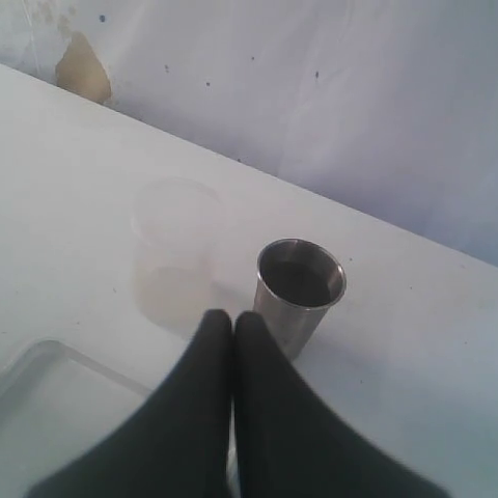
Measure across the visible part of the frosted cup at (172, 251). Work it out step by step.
Actual span ≈ 16.8 cm
Edge pixels: (162, 325), (183, 179)
Span in pixels = √((183 - 162)² + (325 - 179)²) = 148 px
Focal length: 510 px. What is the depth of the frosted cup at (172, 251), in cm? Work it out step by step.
Depth = focal length × actual span / span in pixels = 510 × 16.8 / 148 = 57.9 cm
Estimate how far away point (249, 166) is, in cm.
87.8
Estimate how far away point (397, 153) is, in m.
0.750
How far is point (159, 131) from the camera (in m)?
0.872
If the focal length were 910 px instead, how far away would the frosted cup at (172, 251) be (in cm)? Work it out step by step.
Depth = focal length × actual span / span in pixels = 910 × 16.8 / 148 = 103.3 cm
